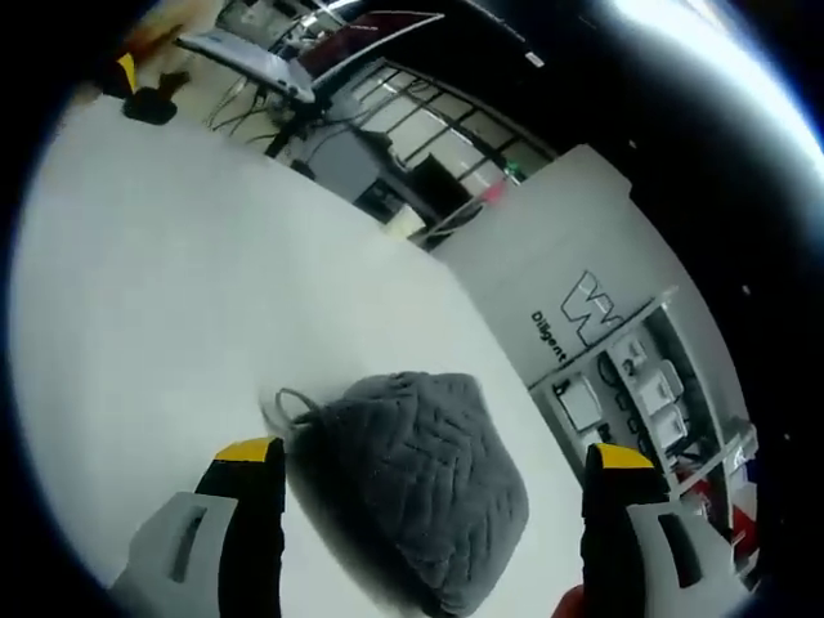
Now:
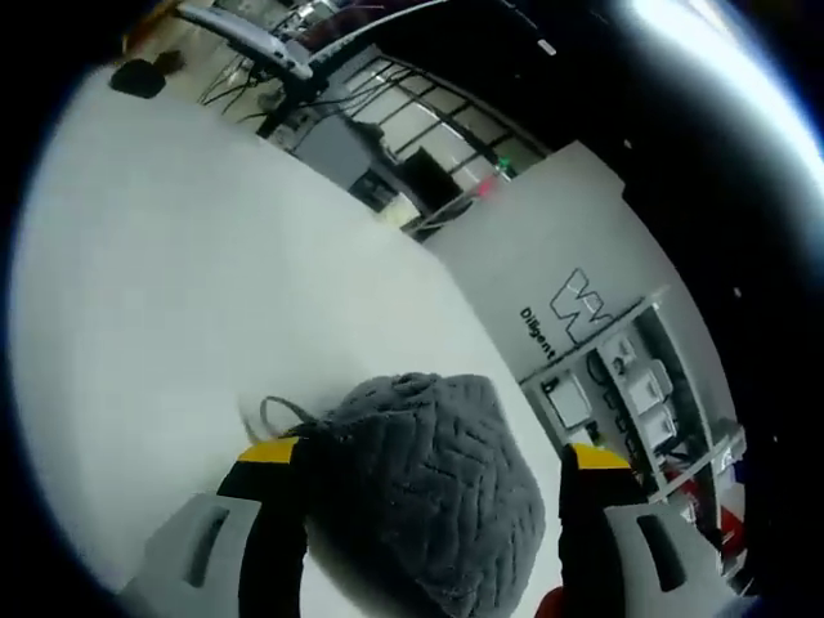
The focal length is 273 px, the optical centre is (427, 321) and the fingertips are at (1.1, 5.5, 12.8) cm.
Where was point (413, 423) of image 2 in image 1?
[396, 409]
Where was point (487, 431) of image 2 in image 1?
[468, 422]
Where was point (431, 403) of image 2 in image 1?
[414, 394]
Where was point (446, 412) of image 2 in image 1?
[427, 403]
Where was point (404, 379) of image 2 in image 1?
[398, 376]
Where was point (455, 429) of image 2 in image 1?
[435, 417]
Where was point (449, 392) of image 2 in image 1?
[433, 386]
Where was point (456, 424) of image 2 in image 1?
[436, 413]
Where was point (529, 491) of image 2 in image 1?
[509, 477]
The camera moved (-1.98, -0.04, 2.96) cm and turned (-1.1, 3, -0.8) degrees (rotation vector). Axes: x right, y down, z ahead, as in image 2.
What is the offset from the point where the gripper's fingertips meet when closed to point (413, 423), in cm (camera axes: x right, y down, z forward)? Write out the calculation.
Match in image 1: (396, 409)
Lens distortion: small
With the camera's turn undone = (396, 409) rotated by (1.1, -3, 0.8) degrees = (380, 403)
Disparity in x = 380 - 413 = -33 px
Pixels from centre = 380 - 427 = -47 px
Depth = (focal length · move right - pixels from centre · move ahead) / disparity = (273 · (-1.98) - (-47) · 2.96) / (-33) = (-540.54 - (-139.12)) / (-33) = -401.42 / (-33) = 12.2 cm
Right of the camera ≈ -0.7 cm
Down from the camera ≈ 4.8 cm
Offset = (right, down, depth) - fingertips = (-0.7, 4.8, 12.2) - (1.1, 5.5, 12.8) = (-1.8, -0.7, -0.6) cm
Between the fingers? yes
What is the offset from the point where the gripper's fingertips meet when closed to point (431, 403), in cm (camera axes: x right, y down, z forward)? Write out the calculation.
Match in image 1: (414, 394)
Lens distortion: small
With the camera's turn undone = (414, 394) rotated by (1.1, -3, 0.8) degrees = (399, 388)
Disparity in x = 399 - 431 = -32 px
Pixels from centre = 399 - 427 = -28 px
Depth = (focal length · move right - pixels from centre · move ahead) / disparity = (273 · (-1.98) - (-28) · 2.96) / (-32) = (-540.54 - (-82.88)) / (-32) = -457.66 / (-32) = 14.3 cm
Right of the camera = (x - centre x) · depth / focal length = (431 - 427) · 14.3 / 273 = 0.2 cm
Down from the camera = (y - centre y) · depth / focal length = (403 - 321) · 14.3 / 273 = 4.3 cm
Offset = (right, down, depth) - fingertips = (0.2, 4.3, 14.3) - (1.1, 5.5, 12.8) = (-0.9, -1.2, 1.5) cm
Between the fingers? no
